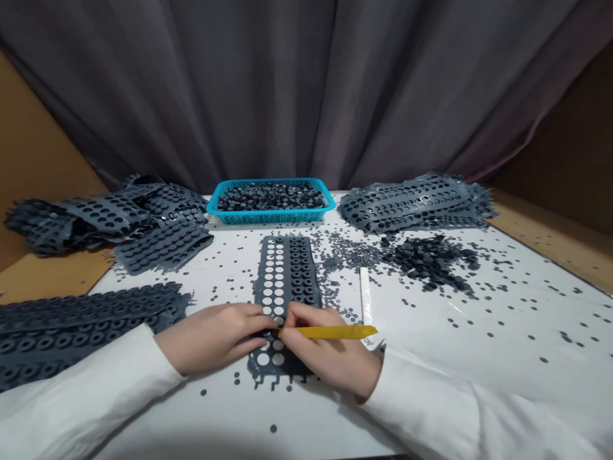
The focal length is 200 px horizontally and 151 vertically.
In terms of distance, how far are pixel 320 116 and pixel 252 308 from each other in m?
0.48

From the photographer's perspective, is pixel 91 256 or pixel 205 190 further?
pixel 205 190

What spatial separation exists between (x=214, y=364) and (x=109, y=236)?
35.7 cm

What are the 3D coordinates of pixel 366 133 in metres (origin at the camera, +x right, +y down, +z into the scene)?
(0.143, -0.309, 0.494)

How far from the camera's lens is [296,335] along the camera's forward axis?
0.21m

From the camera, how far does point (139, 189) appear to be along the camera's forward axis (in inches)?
16.38

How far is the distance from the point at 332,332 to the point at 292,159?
49.3cm

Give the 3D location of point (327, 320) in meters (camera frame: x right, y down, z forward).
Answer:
(0.021, 0.127, 0.218)

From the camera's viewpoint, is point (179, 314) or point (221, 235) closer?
point (179, 314)

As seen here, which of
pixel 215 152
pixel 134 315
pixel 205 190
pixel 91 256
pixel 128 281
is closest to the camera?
pixel 134 315

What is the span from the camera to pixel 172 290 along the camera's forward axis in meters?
0.28

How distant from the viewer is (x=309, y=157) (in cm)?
50.6

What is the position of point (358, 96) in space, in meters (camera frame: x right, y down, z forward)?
(0.101, -0.353, 0.403)

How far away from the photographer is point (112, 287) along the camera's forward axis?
0.952 feet

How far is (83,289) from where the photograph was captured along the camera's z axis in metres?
0.28

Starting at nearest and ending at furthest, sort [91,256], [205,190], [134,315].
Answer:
[134,315] → [91,256] → [205,190]

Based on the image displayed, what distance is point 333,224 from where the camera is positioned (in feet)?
1.57

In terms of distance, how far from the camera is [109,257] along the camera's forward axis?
33.3cm

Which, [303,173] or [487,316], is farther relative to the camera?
[303,173]

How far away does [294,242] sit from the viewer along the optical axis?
0.40 metres

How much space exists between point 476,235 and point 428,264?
196 millimetres

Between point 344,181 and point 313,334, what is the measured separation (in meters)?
0.53

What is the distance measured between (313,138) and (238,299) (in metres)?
0.47
